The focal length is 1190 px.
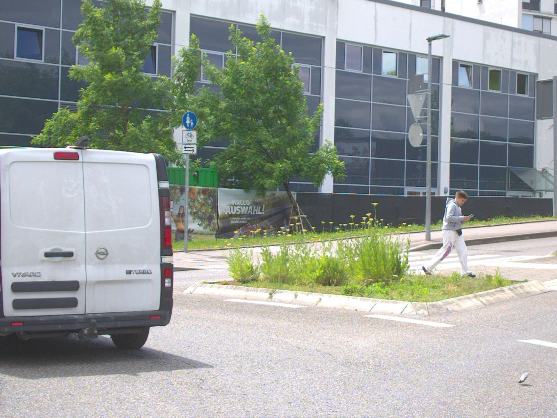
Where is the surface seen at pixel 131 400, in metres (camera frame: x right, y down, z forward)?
(-1.09, 1.41, 8.83)

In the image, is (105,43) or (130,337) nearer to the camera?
(130,337)

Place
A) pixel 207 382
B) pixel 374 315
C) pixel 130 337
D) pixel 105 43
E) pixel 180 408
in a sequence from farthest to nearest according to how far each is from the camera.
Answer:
1. pixel 105 43
2. pixel 374 315
3. pixel 130 337
4. pixel 207 382
5. pixel 180 408

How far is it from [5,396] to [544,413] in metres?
3.99

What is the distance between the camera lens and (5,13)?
37818mm

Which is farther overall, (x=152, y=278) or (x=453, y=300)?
(x=453, y=300)

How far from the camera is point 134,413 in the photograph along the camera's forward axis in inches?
330

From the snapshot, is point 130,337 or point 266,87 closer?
point 130,337

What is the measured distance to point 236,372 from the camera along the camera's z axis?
10454mm

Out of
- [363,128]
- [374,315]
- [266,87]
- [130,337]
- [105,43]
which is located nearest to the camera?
[130,337]

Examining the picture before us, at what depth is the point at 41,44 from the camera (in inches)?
1535

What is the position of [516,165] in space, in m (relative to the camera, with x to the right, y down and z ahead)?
(11.66, -2.09, 58.41)

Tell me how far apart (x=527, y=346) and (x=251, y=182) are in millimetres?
25684

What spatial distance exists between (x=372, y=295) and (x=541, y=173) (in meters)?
45.7

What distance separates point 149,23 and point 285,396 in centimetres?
2562

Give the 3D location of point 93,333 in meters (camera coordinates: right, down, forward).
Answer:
(-1.60, 1.07, 10.33)

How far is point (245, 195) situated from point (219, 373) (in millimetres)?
26649

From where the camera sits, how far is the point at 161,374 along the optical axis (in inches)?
402

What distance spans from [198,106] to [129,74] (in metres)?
2.27

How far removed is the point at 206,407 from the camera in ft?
28.2

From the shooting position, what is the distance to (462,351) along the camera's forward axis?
12.0 meters

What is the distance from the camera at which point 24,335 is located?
10030 mm

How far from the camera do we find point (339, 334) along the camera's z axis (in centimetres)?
1338
